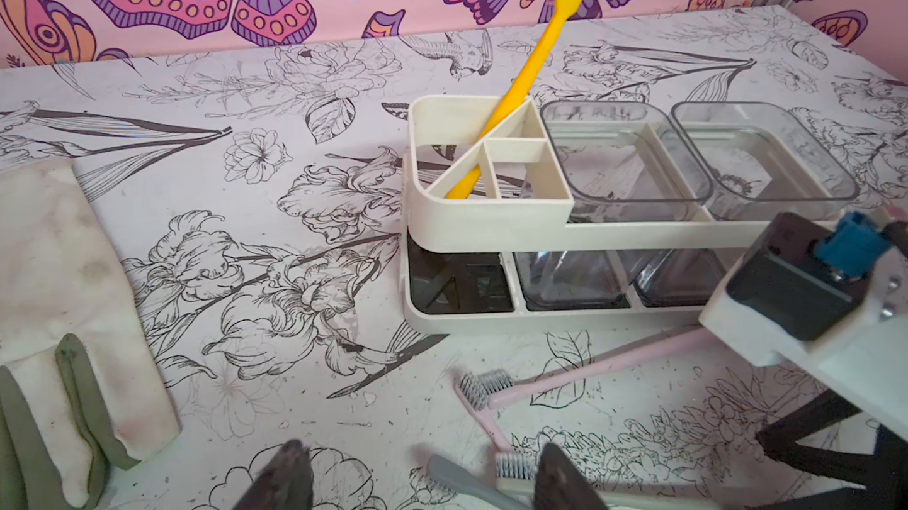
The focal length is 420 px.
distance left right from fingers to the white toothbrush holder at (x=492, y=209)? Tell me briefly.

Looks like 3 cm to the right.

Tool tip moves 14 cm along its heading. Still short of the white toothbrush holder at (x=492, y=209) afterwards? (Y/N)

N

